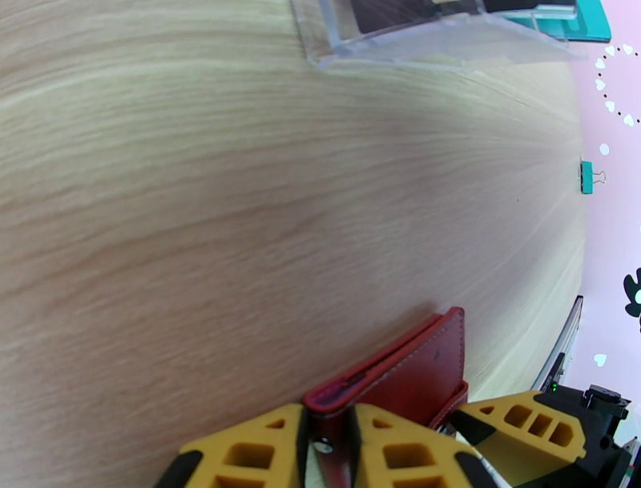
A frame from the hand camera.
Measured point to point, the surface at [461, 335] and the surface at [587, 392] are 389 mm apart.
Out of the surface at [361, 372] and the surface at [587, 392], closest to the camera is the surface at [361, 372].
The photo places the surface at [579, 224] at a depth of 387 mm.
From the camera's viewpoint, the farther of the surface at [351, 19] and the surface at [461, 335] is the surface at [461, 335].
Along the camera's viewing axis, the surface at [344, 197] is 94 mm out.
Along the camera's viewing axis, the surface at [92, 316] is 56 mm out.
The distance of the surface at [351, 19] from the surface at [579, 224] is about 484 mm.
